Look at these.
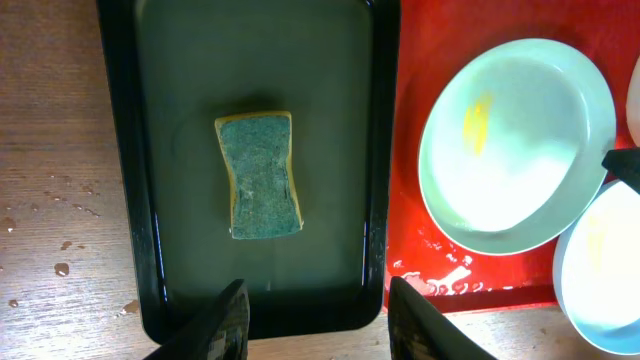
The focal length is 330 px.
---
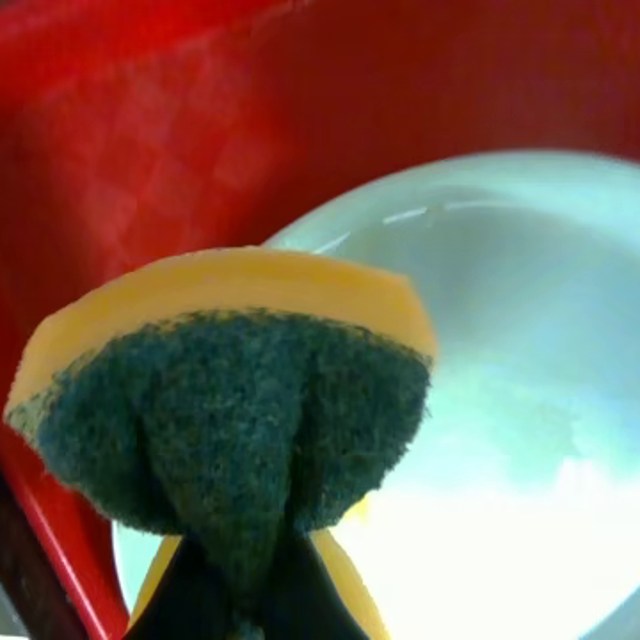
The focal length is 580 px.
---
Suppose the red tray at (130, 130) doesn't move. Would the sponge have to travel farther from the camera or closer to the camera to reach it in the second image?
Farther
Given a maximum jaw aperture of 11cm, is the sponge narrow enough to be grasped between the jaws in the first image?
Yes
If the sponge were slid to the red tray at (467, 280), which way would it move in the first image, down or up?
Down
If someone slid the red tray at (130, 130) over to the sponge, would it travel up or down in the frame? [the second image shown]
Down
